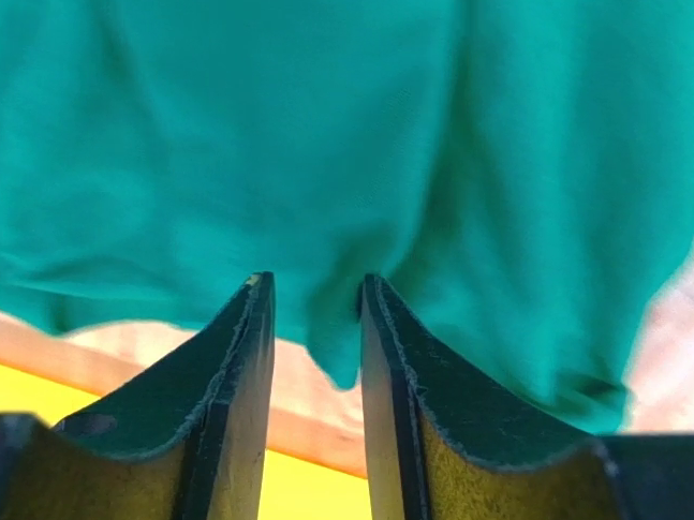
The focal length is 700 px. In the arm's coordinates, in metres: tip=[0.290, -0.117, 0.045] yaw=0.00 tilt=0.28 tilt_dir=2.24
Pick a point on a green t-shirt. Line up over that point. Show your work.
Green t-shirt: pixel (190, 55)
Spot straight below the gripper: (339, 217)
Offset right in the image ≈ -0.034 m
Offset up in the image ≈ 0.038 m
Image right, in the arm's axes = (cos(yaw), sin(yaw)) = (cos(0.00), sin(0.00)) = (1.000, 0.000)
Image up, in the arm's axes = (-sin(yaw), cos(yaw)) = (0.000, 1.000)
Move = offset right × image right + offset up × image up = -0.034 × (1.000, 0.000) + 0.038 × (0.000, 1.000) = (-0.034, 0.038) m
Goal = tip + move = (0.290, -0.117) + (-0.034, 0.038) = (0.256, -0.079) m
Length of the move = √((-0.034)² + 0.038²) = 0.051 m
Lined up before moving (within 0.02 m)? 0.051 ≥ 0.02, so no
